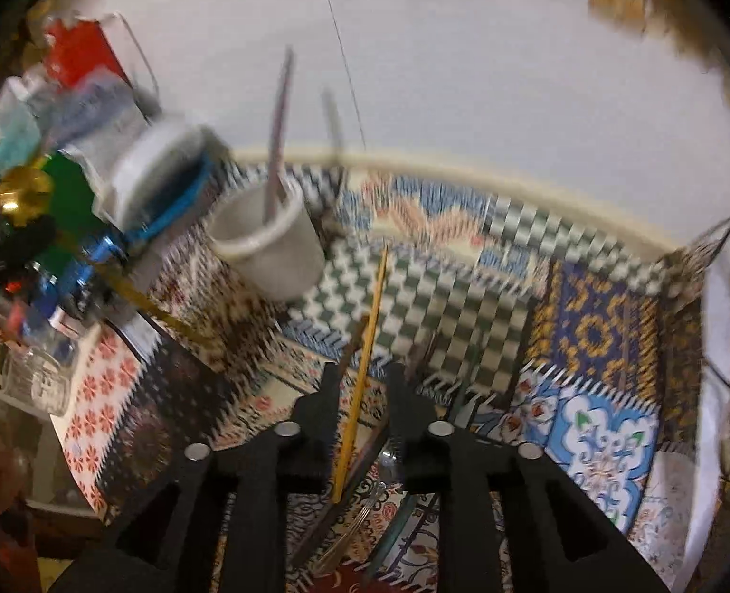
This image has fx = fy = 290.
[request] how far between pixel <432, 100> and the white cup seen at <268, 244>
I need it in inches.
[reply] around 8.0 inches
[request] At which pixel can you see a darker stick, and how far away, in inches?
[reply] <351, 348>, 9.7 inches
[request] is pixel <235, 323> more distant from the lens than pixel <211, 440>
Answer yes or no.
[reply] yes
